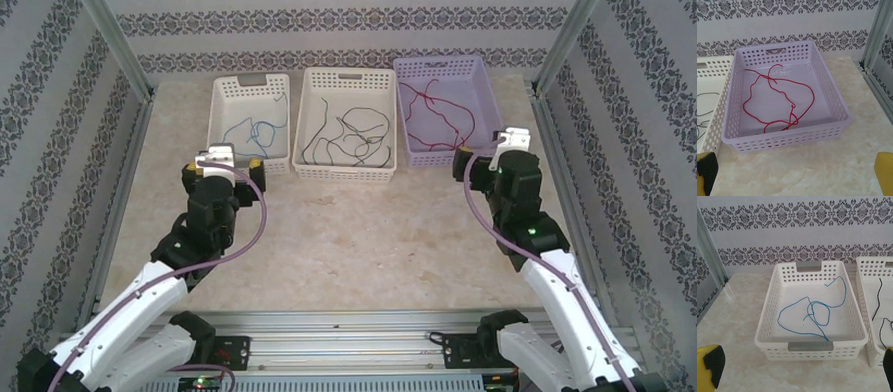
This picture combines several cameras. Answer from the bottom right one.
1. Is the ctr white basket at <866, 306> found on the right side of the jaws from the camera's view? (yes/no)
yes
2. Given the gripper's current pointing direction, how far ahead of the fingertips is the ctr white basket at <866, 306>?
roughly 9.1 in
